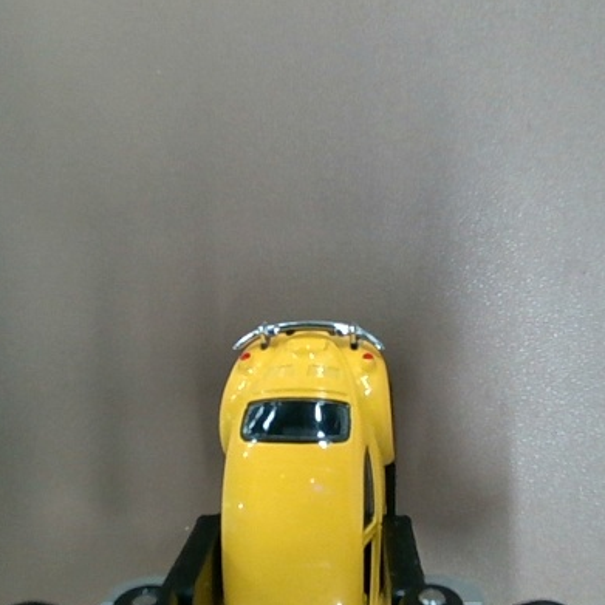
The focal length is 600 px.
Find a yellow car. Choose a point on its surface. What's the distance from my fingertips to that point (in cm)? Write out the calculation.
Where the fingertips would meet: pixel (302, 549), depth ≈ 16.4 cm
Yellow car: pixel (307, 435), depth ≈ 13.4 cm
Ahead = object depth − fingertip depth = 13.4 − 16.4 = -3.0 cm
Right of the fingertips ≈ 0.3 cm
Down from the fingertips ≈ -3.7 cm
Total distance = √(ahead² + right² + down²) = √((-3.0)² + 0.3² + (-3.7)²) = 4.8 cm
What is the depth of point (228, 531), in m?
0.135
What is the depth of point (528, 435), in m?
0.166
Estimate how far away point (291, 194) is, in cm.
17.0
